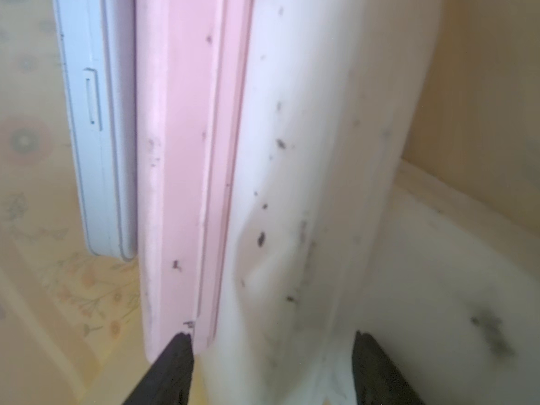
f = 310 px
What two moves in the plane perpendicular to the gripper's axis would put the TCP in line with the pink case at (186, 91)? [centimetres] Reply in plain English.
The alignment correction needed for the pink case at (186, 91) in the tool frame is 2.7 cm left and 6.6 cm up.
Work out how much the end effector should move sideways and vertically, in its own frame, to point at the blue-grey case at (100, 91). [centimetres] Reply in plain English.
The sideways and vertical offset from the gripper's axis to the blue-grey case at (100, 91) is 7.1 cm left and 5.9 cm up.
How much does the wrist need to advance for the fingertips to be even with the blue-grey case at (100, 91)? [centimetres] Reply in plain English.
Along the gripper's pointing direction, the blue-grey case at (100, 91) lies ahead of the fingertips by 6.4 cm.
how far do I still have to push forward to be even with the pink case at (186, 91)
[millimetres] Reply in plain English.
For the fingertips to be even with the pink case at (186, 91), the arm must advance 34 mm.
